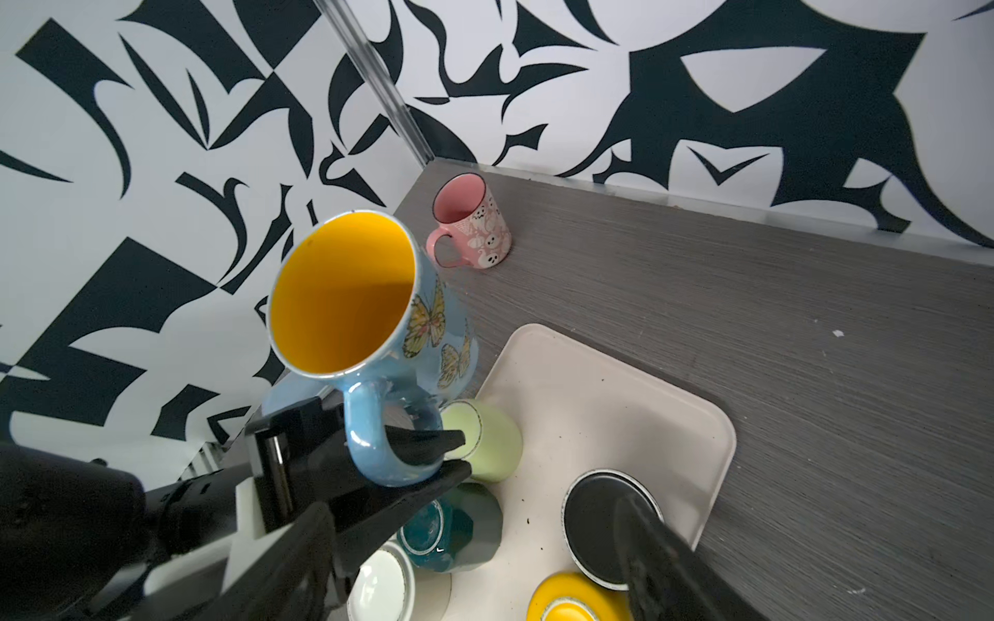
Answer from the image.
Distance from the fingertips to the white mug at (x=379, y=586): 13 inches.
Comparing distances from the fingertips to the blue mug at (x=430, y=328) and to the dark green mug at (x=452, y=524), the shorter one belongs to the blue mug.
Measured from the fingertips, the pale green mug at (x=486, y=441) is 11 inches away.
